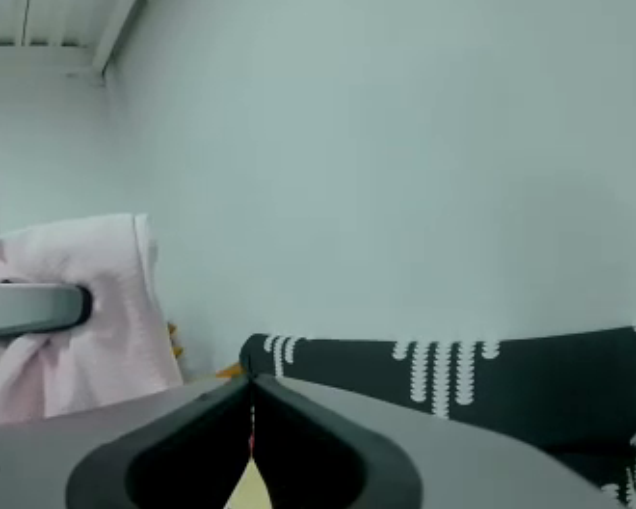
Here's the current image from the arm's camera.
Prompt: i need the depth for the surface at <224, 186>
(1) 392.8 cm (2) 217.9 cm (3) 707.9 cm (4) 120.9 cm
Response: 4

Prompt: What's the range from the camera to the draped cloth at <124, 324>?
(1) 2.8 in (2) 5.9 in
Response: 2

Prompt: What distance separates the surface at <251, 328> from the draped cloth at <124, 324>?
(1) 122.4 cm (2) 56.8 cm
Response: 1

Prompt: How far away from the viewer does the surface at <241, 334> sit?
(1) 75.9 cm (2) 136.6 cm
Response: 2

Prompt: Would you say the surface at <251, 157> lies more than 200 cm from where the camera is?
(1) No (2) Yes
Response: 1

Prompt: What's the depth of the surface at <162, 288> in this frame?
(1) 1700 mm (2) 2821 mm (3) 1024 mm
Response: 1

